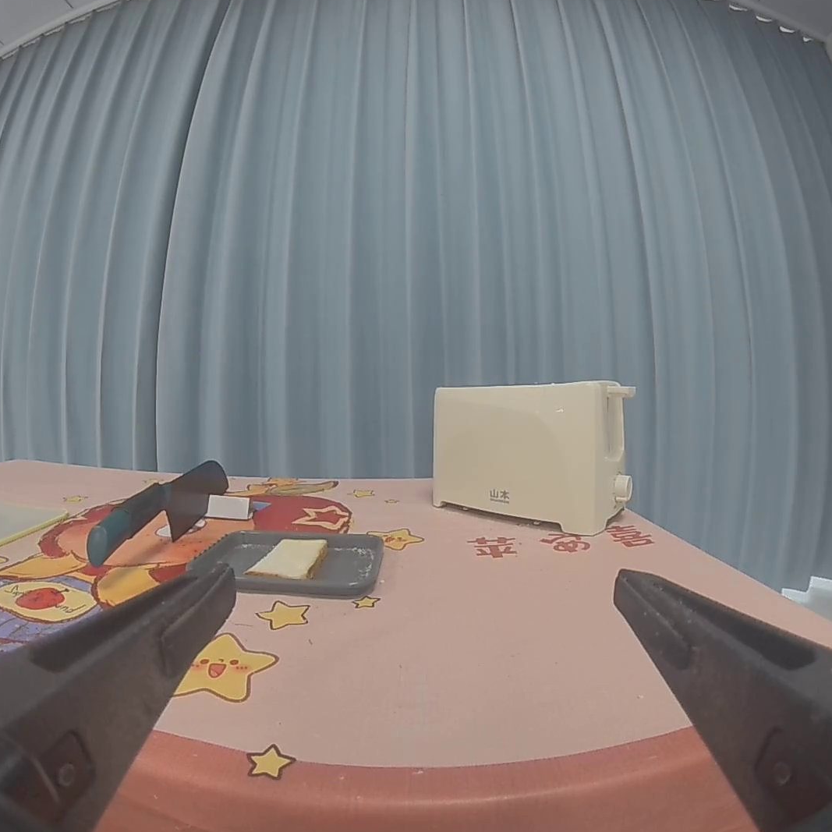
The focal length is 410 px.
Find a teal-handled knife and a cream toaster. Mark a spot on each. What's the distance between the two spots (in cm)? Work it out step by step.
Teal-handled knife: at (147, 508), depth ≈ 31.0 cm
Cream toaster: at (528, 454), depth ≈ 43.4 cm
Gap across the image ≈ 36.3 cm
Depth gap = 43.4 - 31.0 = 12.4 cm
Distance = sqrt(gap across the image^2 + depth gap^2) = sqrt(36.3^2 + 12.4^2) = 38.4 cm
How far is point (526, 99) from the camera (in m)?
1.25
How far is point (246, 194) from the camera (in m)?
1.23
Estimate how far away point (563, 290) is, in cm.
123.8
